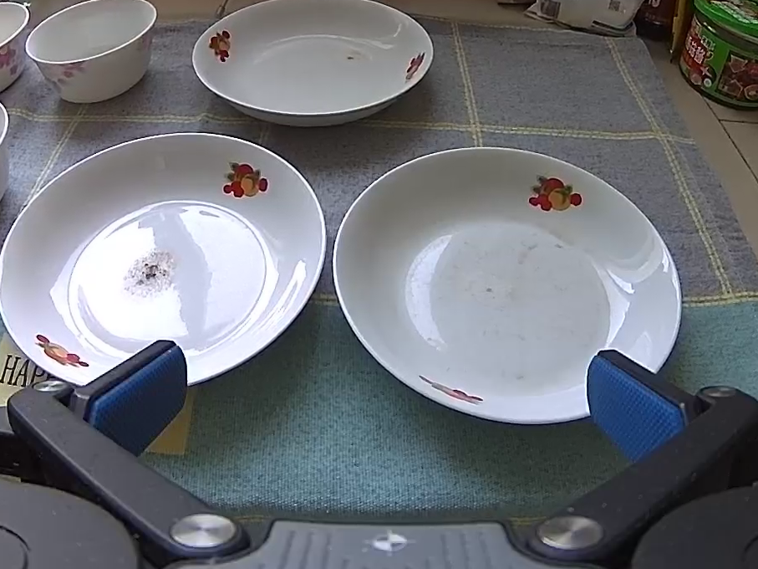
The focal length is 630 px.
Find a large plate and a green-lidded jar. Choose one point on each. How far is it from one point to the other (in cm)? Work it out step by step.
Large plate: at (486, 269), depth ≈ 35.0 cm
Green-lidded jar: at (742, 38), depth ≈ 46.0 cm
Difference across the image ≈ 30.0 cm
Depth difference = 46.0 - 35.0 = 11.0 cm
Distance = √(difference across the image² + depth difference²) = √(30.0² + 11.0²) = 32.0 cm
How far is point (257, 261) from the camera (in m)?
0.343
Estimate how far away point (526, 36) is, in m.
0.559
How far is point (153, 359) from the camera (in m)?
0.112
